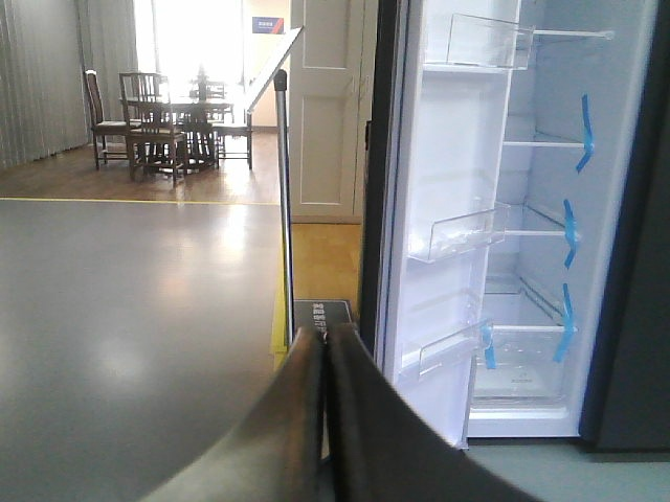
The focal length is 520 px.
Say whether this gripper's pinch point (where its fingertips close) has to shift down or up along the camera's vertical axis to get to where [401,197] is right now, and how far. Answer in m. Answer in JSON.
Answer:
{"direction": "up", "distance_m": 0.091}

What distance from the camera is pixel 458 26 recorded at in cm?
99.9

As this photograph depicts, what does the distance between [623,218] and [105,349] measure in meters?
1.735

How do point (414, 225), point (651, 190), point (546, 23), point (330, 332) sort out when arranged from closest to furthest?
point (330, 332), point (414, 225), point (651, 190), point (546, 23)

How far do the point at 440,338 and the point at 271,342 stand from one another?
0.995 metres

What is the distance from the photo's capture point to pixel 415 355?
1.166 meters

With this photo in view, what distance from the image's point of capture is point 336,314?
7.748ft

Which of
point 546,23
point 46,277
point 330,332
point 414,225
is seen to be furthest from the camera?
point 46,277

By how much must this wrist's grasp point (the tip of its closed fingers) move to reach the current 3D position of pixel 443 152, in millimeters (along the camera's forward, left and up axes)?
(962, -250, 189)

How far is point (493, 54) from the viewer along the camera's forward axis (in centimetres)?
107.1

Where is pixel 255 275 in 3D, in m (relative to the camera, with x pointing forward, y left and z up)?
(2.789, 0.361, -0.255)

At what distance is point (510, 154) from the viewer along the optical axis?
5.742 ft

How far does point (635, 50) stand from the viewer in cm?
124.8

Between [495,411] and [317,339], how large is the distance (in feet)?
5.216

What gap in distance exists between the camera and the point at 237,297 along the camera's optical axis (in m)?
2.499

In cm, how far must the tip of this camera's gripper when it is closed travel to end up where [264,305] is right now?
233.1

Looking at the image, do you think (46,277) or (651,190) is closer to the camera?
(651,190)

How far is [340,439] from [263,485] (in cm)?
2.7

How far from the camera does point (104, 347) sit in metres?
1.932

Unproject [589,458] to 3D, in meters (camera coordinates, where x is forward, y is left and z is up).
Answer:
(1.469, -0.749, -0.648)

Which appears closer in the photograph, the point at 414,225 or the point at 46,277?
the point at 414,225

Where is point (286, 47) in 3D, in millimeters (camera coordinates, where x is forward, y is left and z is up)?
(1186, 84, 413)

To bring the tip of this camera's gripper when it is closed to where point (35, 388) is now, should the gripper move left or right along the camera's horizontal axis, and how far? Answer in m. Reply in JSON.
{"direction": "left", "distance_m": 0.928}

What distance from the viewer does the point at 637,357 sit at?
137.0 cm

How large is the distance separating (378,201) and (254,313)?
4.737ft

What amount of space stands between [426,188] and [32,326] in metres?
1.772

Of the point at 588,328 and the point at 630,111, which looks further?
the point at 588,328
